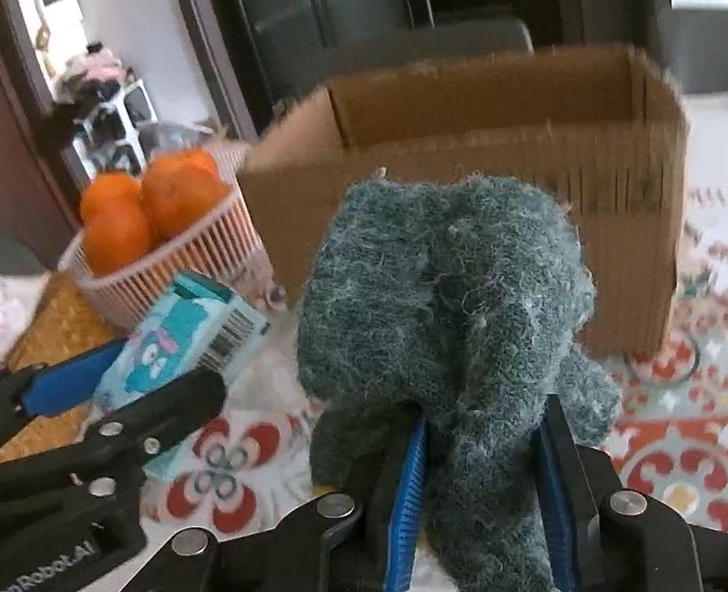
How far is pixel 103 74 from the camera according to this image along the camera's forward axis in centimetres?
155.9

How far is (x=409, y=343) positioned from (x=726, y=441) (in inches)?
8.27

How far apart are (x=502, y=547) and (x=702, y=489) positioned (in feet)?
0.570

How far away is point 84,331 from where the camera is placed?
41.3 centimetres

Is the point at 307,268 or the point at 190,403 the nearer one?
the point at 190,403

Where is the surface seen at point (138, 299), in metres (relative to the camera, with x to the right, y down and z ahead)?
(-0.217, 0.005, 0.434)

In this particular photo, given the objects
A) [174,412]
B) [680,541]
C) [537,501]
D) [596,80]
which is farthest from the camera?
[596,80]

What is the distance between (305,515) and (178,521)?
0.871ft

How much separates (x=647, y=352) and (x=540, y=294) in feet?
0.657

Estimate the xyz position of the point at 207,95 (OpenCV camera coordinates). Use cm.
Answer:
(-62.9, -74.0, 170.0)

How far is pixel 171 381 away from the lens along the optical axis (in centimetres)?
15.1

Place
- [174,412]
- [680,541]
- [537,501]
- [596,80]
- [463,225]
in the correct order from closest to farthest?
[680,541] → [537,501] → [463,225] → [174,412] → [596,80]

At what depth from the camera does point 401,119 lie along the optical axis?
1.166ft

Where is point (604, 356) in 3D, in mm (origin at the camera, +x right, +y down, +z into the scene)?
(144, 38, 270)

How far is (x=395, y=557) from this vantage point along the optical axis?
0.073 m

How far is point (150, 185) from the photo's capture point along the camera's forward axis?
17.73 inches

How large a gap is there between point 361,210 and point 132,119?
76.15 inches

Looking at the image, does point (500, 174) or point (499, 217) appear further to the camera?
point (500, 174)

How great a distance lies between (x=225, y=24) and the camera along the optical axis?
1.571 m

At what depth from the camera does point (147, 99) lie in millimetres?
1749

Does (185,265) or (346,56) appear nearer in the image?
(185,265)

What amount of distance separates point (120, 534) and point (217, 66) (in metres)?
1.833

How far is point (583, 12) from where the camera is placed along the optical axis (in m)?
1.309
